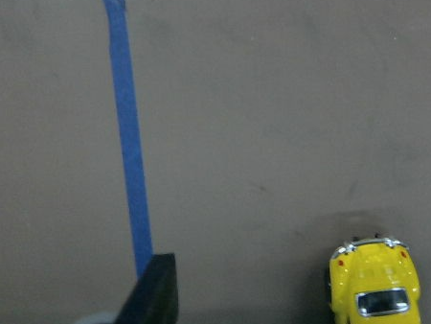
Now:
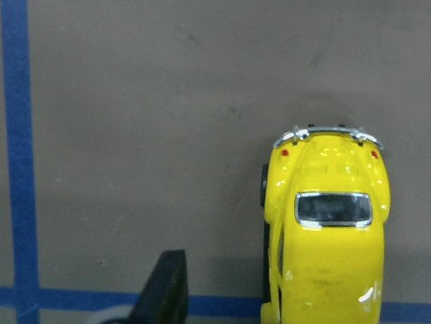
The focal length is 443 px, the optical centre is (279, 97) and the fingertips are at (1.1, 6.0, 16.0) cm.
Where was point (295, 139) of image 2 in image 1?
[346, 252]
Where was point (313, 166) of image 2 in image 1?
[363, 271]
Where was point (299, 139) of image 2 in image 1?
[349, 251]
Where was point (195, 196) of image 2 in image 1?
[273, 295]
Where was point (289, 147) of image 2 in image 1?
[343, 257]
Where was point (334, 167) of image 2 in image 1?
[378, 270]
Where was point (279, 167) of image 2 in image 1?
[338, 274]
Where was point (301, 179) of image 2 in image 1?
[356, 282]
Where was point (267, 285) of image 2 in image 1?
out of view
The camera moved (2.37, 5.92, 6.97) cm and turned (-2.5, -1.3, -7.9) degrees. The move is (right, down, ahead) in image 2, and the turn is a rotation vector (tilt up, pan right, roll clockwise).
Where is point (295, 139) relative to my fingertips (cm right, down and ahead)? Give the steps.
In image 1: (346, 252)
Lens distortion: small
With the camera's turn undone = (346, 252) rotated by (2.5, 1.3, 7.9) degrees = (335, 239)
Parallax in y = 239 - 139 = 100 px
Pixels from centre = 239 - 97 = 142 px
Depth = (focal length · move down - pixels from centre · move ahead) / parallax = (443 · 5.92 - 142 · 6.97) / 100 = (2622.56 - 989.74) / 100 = 1632.82 / 100 = 16.3 cm
Right of the camera = (x - centre x) · depth / focal length = (295 - 279) · 16.3 / 443 = 0.6 cm
Down from the camera = (y - centre y) · depth / focal length = (139 - 97) · 16.3 / 443 = 1.5 cm
Offset = (right, down, depth) - fingertips = (0.6, 1.5, 16.3) - (1.1, 6.0, 16.0) = (-0.5, -4.5, 0.3) cm
If I closed now, would that point be between the fingertips? no
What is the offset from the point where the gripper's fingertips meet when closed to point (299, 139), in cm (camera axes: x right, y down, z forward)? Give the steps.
In image 1: (349, 251)
Lens distortion: small
With the camera's turn undone = (349, 251) rotated by (2.5, 1.3, 7.9) degrees = (338, 239)
Parallax in y = 239 - 139 = 100 px
Pixels from centre = 239 - 97 = 142 px
Depth = (focal length · move down - pixels from centre · move ahead) / parallax = (443 · 5.92 - 142 · 6.97) / 100 = (2622.56 - 989.74) / 100 = 1632.82 / 100 = 16.3 cm
Right of the camera = (x - centre x) · depth / focal length = (299 - 279) · 16.3 / 443 = 0.7 cm
Down from the camera = (y - centre y) · depth / focal length = (139 - 97) · 16.3 / 443 = 1.5 cm
Offset = (right, down, depth) - fingertips = (0.7, 1.5, 16.3) - (1.1, 6.0, 16.0) = (-0.4, -4.5, 0.3) cm
If I closed now, would that point be between the fingertips? no
